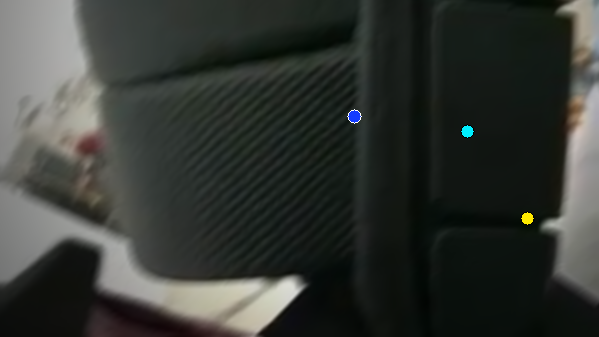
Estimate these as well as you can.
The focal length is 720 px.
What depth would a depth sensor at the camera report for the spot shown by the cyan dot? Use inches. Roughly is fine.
roughly 3 inches
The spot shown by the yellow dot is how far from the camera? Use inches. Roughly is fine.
roughly 3 inches
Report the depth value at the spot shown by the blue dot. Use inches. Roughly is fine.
roughly 3 inches
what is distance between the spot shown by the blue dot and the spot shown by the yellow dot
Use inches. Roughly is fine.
roughly 1 inch
